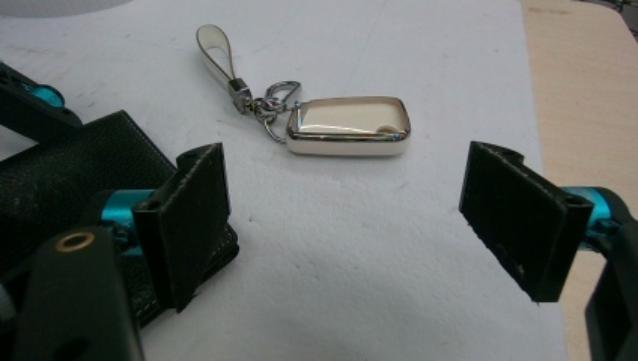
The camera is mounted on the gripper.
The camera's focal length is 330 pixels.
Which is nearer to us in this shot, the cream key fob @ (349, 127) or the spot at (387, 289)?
the spot at (387, 289)

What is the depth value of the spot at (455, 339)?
12.4 cm

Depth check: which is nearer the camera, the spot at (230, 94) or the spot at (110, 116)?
the spot at (110, 116)

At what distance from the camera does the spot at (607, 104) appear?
24.2 cm

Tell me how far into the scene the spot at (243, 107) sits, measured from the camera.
19.6 cm

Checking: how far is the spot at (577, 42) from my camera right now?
30.4 cm

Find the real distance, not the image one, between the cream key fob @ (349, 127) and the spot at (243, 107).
6.7 cm

